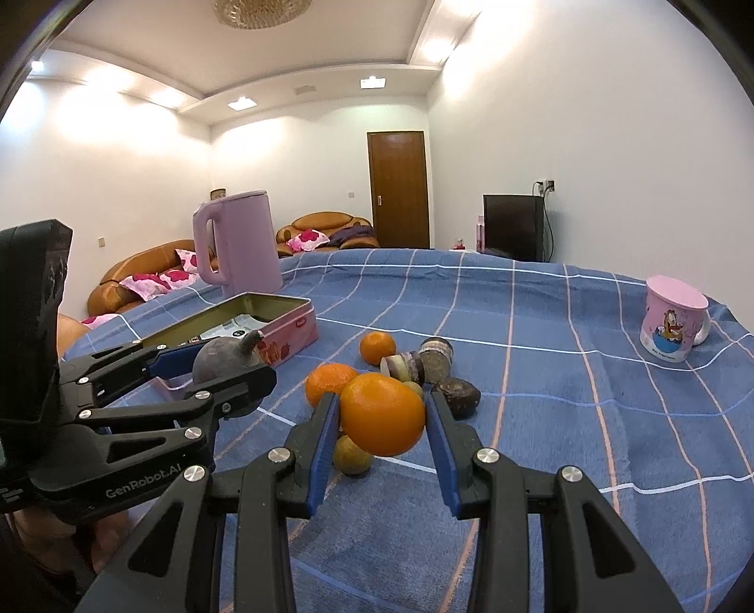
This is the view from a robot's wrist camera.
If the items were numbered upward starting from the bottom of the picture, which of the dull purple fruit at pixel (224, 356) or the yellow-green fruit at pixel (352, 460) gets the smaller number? The yellow-green fruit
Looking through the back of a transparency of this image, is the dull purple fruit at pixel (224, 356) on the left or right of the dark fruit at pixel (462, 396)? Right
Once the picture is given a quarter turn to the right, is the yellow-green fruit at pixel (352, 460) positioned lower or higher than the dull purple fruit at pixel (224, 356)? Lower
